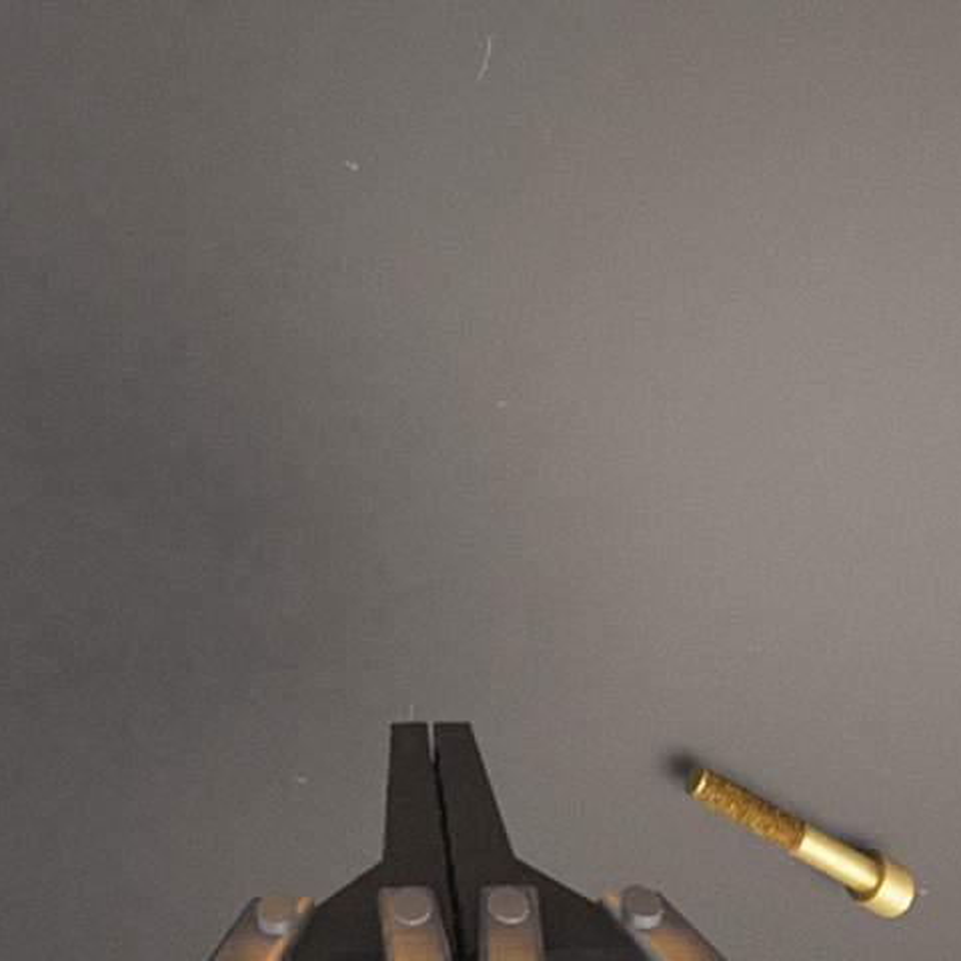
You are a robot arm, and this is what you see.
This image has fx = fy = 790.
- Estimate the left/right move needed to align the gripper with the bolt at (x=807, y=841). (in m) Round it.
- The side offset from the fingertips to the bolt at (x=807, y=841) works out to 0.09 m to the right.
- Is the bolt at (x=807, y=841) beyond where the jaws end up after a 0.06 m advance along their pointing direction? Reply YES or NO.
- NO
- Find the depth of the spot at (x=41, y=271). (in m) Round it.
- In camera coordinates, the spot at (x=41, y=271) has a depth of 0.19 m.
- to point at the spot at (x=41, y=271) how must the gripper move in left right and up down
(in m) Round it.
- In the plane normal to the approach direction, the tool must move to align with the spot at (x=41, y=271) by 0.09 m to the left and 0.08 m up.
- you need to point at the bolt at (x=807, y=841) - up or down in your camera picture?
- In the gripper's camera frame, the direction toward the bolt at (x=807, y=841) is down.
